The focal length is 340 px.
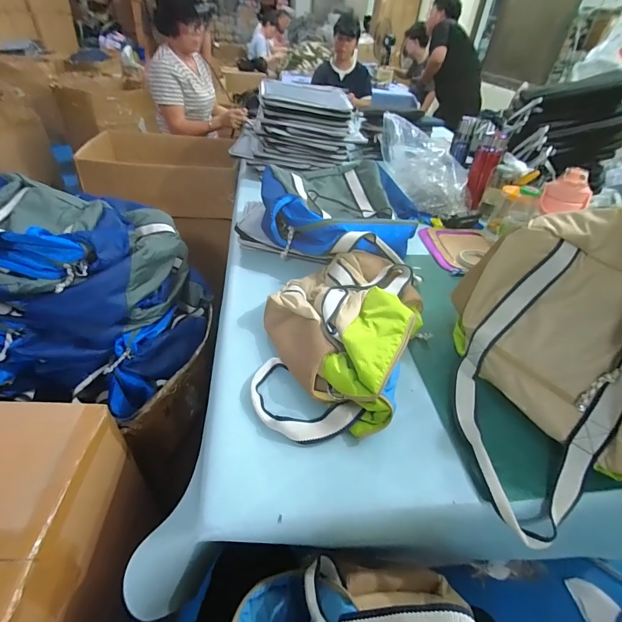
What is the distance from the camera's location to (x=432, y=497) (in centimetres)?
41.8

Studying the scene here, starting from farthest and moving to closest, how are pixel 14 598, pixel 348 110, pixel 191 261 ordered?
pixel 191 261 > pixel 348 110 > pixel 14 598

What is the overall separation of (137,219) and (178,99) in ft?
3.088

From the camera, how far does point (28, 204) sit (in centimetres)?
77.1

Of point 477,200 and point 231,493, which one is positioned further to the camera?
point 477,200

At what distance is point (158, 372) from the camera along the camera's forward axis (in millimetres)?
801

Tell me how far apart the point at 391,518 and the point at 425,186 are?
890 mm

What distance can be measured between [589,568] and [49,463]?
1.511 metres

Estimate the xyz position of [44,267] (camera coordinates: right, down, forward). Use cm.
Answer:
(-50.5, -8.3, 65.1)

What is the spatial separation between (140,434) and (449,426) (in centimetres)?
59.4

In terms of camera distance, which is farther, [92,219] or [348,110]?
[348,110]

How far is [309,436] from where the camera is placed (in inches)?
18.30

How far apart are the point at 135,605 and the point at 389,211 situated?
820 mm

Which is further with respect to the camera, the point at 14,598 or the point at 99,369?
the point at 99,369

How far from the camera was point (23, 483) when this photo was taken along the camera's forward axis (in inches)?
17.48

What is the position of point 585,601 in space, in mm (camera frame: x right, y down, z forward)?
(770, 816, 964)

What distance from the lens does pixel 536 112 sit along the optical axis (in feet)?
3.242

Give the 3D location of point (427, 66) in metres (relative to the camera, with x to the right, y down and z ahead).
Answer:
(0.717, -1.507, 2.117)

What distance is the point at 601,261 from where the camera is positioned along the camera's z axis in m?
0.479

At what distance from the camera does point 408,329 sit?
0.525m

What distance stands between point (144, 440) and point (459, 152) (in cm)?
131.1

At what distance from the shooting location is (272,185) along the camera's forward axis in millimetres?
788

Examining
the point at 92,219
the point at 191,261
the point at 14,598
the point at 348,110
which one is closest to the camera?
the point at 14,598
